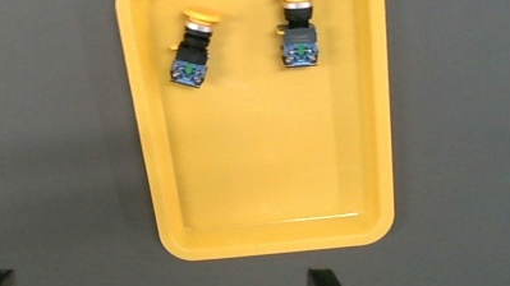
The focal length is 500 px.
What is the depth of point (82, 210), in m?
0.607
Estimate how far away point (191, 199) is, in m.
0.587
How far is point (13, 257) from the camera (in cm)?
63.4
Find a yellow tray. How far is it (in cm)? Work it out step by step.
Location: (271, 175)
Opposite edges: (136, 124), (389, 86)
Size in the image = √((389 - 136)² + (124 - 86)²) = 256 px
Real size ≈ 26.8 cm
Depth = focal length · real size / size in the image = 500 · 26.8 / 256 = 52.3 cm
